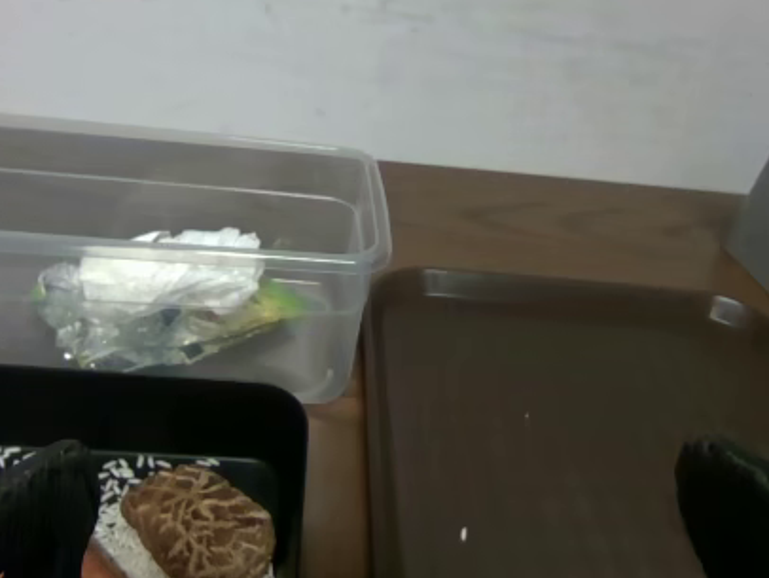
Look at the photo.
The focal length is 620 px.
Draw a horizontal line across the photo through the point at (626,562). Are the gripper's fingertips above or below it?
above

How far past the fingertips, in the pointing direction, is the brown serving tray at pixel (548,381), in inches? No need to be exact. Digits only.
9

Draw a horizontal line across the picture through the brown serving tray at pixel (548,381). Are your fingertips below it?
yes

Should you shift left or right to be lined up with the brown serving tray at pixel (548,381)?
right

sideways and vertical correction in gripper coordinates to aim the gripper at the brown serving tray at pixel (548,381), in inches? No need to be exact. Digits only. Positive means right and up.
[4, -6]

